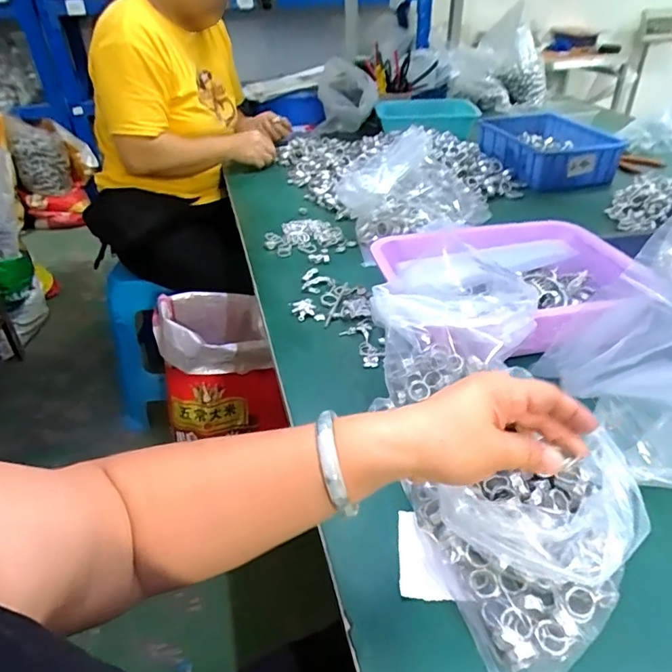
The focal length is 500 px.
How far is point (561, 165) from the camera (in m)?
1.077
